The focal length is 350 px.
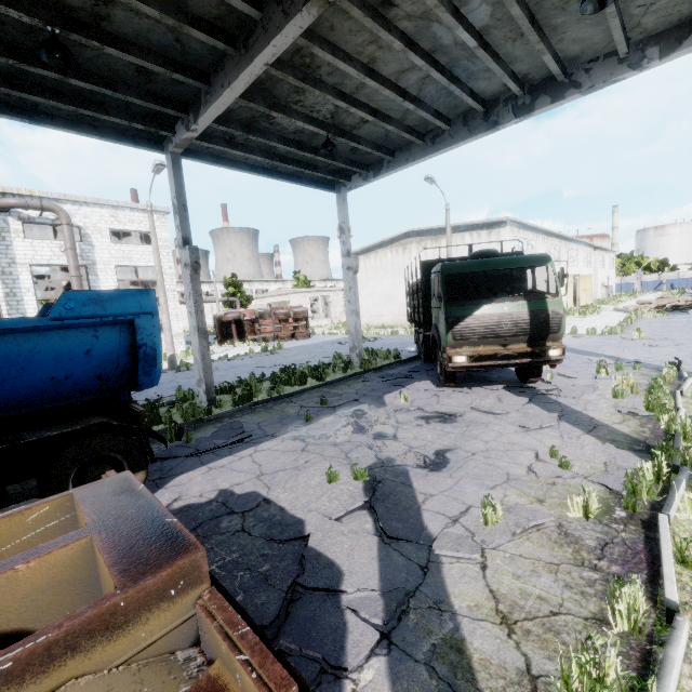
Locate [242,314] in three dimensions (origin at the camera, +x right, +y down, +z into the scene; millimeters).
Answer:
(-9116, -2816, 30547)

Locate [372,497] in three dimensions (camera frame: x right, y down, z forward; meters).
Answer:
(0.38, 2.19, 4.98)

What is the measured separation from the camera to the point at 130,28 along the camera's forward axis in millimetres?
6543

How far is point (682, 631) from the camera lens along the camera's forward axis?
8.51 feet

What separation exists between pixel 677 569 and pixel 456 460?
289cm

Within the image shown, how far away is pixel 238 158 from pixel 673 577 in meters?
13.8

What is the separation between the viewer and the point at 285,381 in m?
12.6

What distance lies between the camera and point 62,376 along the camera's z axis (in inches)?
189

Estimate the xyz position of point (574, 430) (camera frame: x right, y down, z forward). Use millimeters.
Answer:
(4412, 1638, 6676)

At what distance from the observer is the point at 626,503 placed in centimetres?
422

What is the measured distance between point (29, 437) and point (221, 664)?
4611 mm

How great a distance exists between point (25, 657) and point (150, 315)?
474 centimetres

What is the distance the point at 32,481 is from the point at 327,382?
7.88 metres

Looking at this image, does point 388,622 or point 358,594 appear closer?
point 388,622

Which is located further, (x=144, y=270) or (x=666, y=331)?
(x=144, y=270)

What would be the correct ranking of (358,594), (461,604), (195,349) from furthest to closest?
1. (195,349)
2. (358,594)
3. (461,604)

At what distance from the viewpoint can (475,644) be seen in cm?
277

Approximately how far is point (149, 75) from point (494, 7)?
7.41 metres

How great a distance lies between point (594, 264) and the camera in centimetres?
5084

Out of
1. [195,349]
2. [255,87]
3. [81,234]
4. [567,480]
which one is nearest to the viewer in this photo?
[567,480]

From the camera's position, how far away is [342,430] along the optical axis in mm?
7734

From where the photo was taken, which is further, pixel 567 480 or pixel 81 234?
pixel 81 234

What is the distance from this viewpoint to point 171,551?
5.53ft
